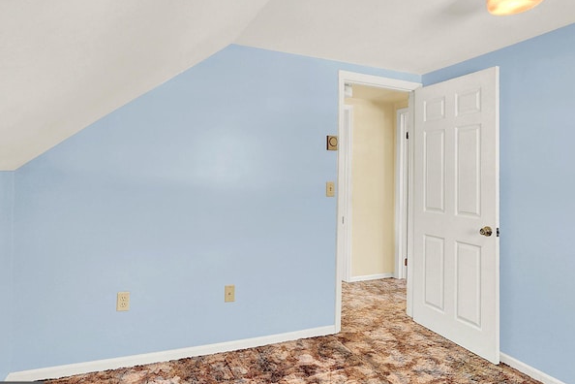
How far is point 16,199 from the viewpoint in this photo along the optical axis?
212 cm

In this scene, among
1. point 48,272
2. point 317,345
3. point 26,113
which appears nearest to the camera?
point 26,113

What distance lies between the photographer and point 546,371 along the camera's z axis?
2.26m

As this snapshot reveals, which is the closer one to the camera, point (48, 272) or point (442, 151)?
point (48, 272)

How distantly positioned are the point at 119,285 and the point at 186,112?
49.4 inches

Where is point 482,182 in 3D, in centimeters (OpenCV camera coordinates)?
(141, -7, 257)

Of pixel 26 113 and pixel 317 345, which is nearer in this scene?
pixel 26 113

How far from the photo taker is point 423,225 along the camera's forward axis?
10.2ft

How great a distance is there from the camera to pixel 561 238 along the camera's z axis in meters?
2.20

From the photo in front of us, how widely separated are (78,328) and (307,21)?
2404 millimetres

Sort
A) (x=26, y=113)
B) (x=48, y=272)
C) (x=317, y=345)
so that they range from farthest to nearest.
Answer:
(x=317, y=345) → (x=48, y=272) → (x=26, y=113)

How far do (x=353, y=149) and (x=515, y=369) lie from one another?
2.93 m

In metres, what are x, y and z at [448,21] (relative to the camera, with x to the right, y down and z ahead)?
(0.99, -1.04, 2.18)

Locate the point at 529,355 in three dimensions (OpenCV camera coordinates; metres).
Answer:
(1.62, 1.10, 2.36)

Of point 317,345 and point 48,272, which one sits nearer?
point 48,272

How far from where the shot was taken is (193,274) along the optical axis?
8.19 feet

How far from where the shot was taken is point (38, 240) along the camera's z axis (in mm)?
2158

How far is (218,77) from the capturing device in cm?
256

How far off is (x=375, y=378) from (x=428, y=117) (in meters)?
2.10

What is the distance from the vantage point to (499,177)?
2.53m

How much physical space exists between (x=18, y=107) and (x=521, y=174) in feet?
9.21

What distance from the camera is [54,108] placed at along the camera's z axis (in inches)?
57.5

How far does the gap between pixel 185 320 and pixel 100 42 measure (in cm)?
195
